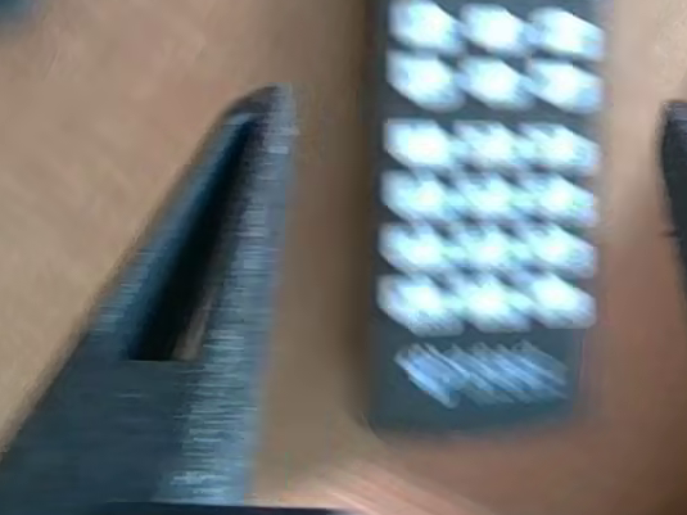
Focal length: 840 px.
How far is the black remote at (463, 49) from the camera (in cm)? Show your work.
Actual size ≈ 5.2 cm
Opposite edges: (374, 47), (601, 54)
Size in the image = √((601 - 374)² + (54 - 47)²) = 227 px
Depth = focal length × actual size / size in the image = 840 × 5.2 / 227 = 19.2 cm
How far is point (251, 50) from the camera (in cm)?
19.4
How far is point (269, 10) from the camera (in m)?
0.19
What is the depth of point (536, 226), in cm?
18.6
